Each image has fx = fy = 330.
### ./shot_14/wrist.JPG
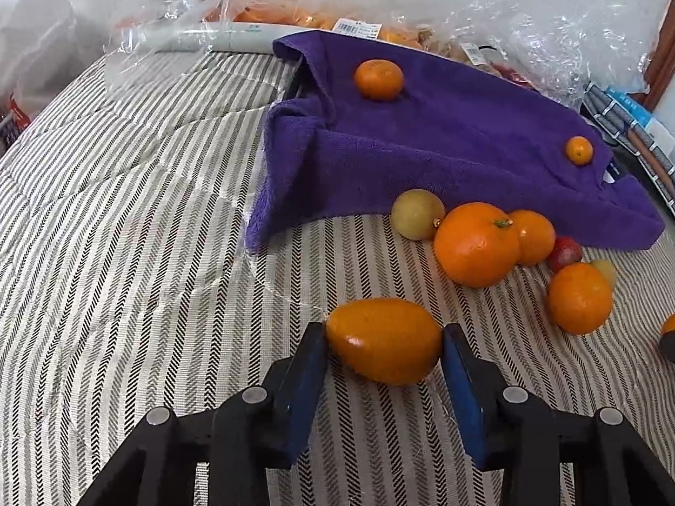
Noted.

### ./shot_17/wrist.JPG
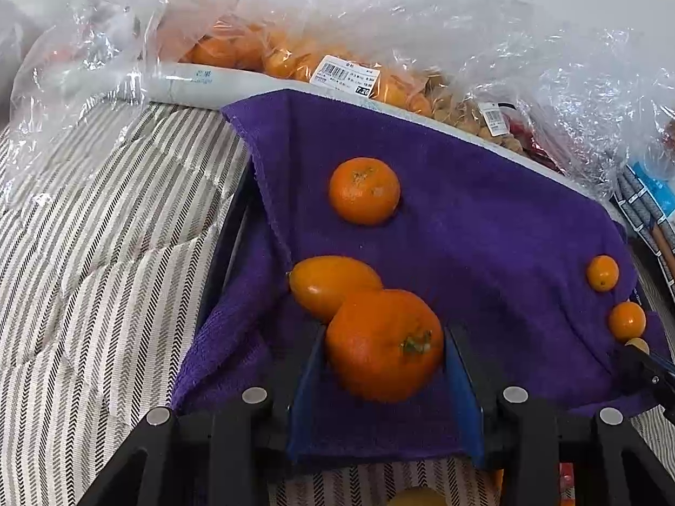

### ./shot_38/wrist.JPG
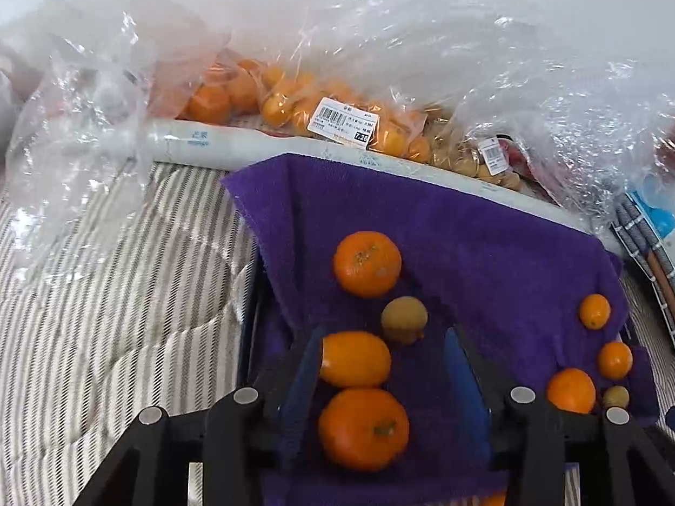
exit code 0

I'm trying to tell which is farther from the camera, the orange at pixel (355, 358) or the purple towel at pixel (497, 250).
The purple towel.

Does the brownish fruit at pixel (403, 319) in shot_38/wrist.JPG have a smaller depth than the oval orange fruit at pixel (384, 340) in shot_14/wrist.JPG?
No.

